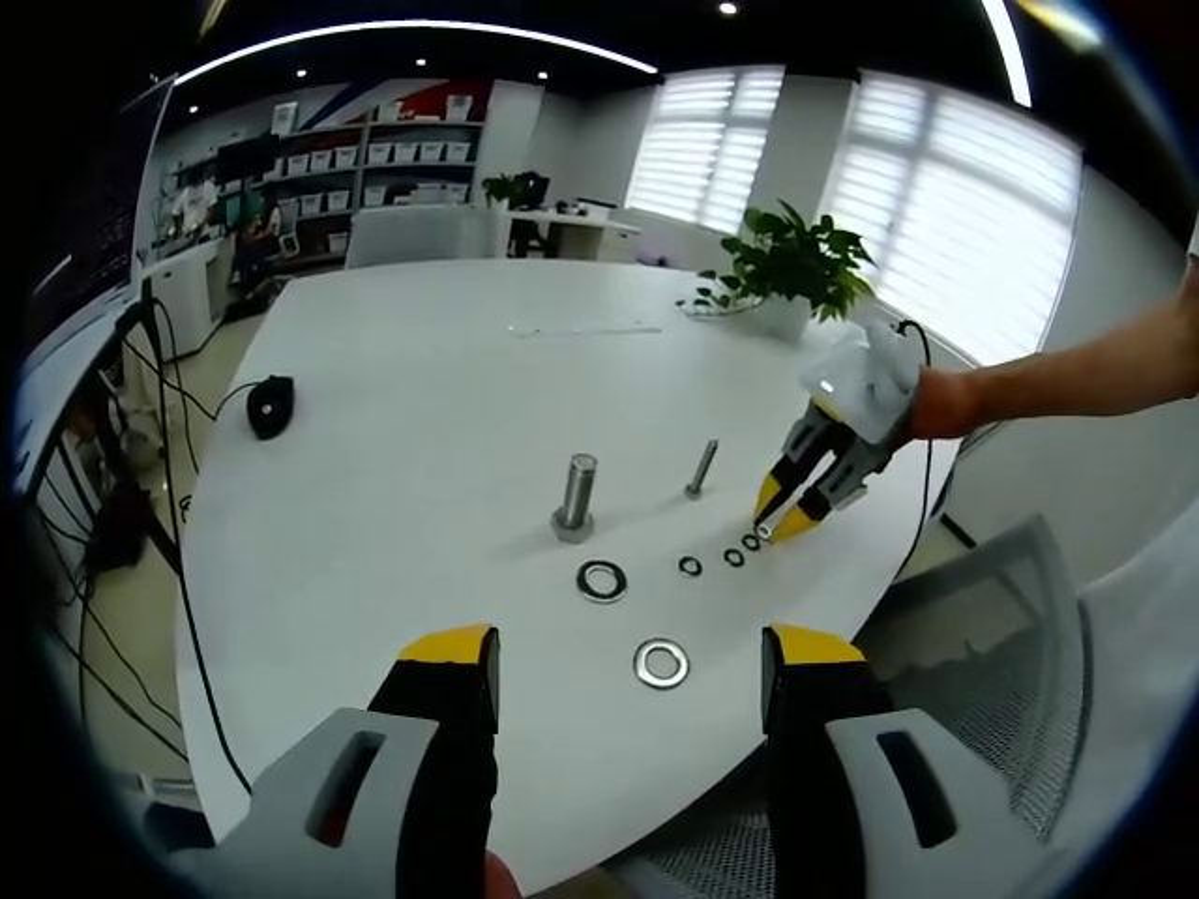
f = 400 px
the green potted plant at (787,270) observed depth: 851 millimeters.
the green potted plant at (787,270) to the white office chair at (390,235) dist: 1058 millimeters.
